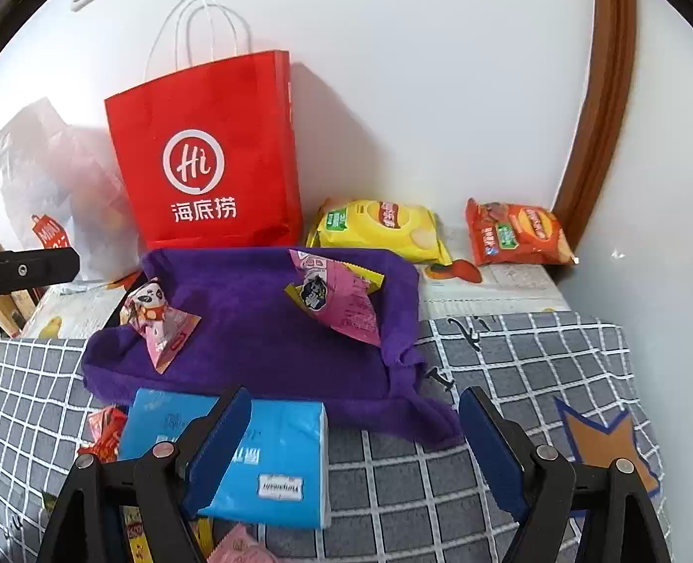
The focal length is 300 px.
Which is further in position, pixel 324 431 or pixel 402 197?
pixel 402 197

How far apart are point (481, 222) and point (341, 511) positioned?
41.7 centimetres

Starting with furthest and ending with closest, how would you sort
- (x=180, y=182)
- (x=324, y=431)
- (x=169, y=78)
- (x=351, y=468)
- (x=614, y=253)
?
1. (x=614, y=253)
2. (x=180, y=182)
3. (x=169, y=78)
4. (x=351, y=468)
5. (x=324, y=431)

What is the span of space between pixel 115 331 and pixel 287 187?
0.27m

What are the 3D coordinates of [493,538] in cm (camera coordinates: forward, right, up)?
(14.5, 11.0, -18.9)

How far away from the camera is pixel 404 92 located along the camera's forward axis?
0.36m

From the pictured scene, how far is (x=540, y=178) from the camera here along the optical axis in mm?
435

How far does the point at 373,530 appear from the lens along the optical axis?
0.16 m

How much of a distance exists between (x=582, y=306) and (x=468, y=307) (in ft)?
0.99

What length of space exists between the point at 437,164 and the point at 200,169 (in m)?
0.34

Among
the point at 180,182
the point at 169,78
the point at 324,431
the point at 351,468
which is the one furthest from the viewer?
the point at 180,182

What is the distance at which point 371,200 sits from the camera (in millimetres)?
471

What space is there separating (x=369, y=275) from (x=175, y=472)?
0.948ft

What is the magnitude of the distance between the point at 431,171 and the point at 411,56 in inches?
7.26

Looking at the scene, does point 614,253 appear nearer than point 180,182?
No

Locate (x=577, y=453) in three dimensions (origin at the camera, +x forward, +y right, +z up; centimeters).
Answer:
(18.7, 21.6, -15.5)

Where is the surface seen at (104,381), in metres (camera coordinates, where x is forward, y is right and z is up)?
(0.215, -0.238, -0.090)

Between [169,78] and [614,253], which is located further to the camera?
[614,253]

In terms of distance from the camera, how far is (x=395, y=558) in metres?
0.14

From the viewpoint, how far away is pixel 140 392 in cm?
19.0

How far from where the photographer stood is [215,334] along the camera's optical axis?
30.4cm

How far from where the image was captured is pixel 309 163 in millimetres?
431

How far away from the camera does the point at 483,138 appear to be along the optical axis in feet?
1.31
